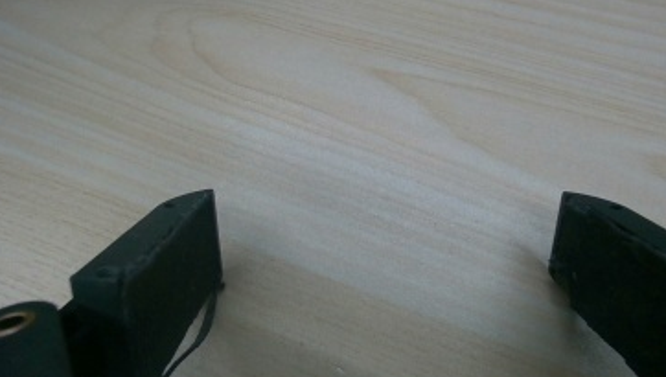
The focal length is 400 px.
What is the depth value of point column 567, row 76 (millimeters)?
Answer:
131 mm or so.
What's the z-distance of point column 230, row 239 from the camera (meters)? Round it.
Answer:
About 0.11 m from the camera.
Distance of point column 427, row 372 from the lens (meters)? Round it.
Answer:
I'd say 0.09 m.
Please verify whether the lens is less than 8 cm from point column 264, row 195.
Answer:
No.
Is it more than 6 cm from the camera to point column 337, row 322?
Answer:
Yes.
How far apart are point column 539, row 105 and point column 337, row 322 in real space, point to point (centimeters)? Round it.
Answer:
Looks like 9 cm.
